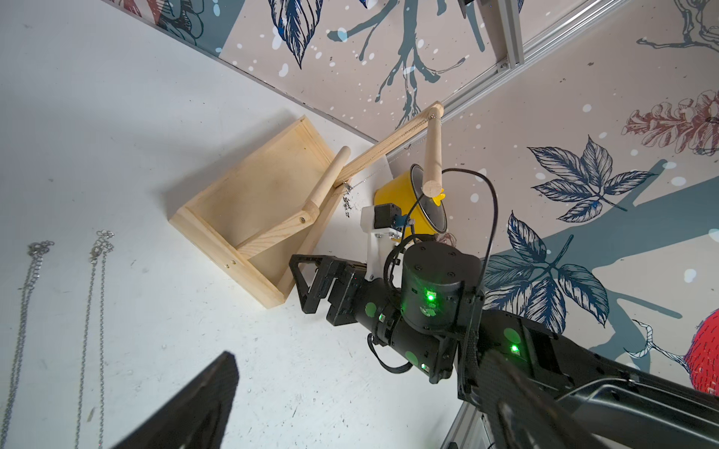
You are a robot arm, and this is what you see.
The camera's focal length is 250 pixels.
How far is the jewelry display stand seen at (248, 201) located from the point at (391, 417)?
405 millimeters.
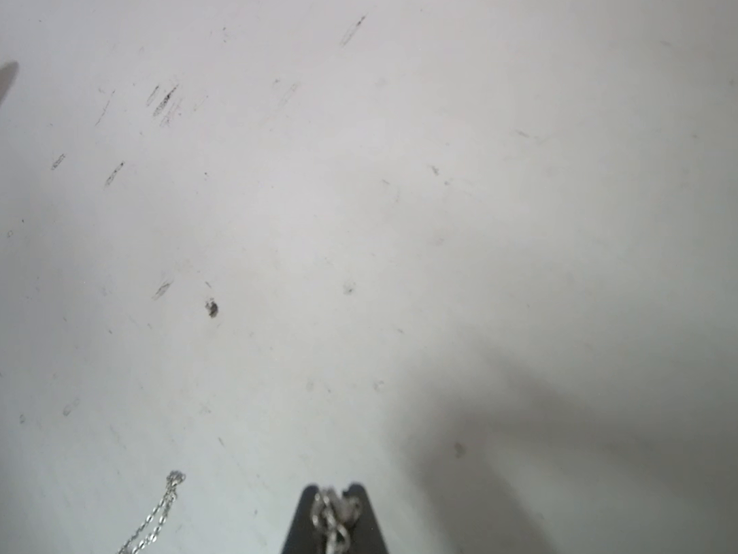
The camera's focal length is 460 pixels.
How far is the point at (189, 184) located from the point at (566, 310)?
139 millimeters.
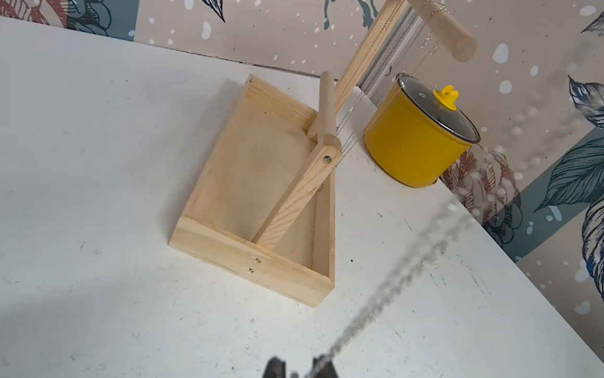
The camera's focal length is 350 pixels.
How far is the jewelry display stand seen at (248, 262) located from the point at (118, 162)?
160 millimeters.
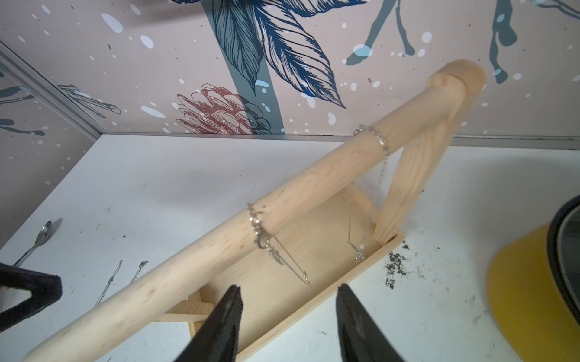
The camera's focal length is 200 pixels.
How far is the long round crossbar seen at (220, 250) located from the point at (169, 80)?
497 millimeters.
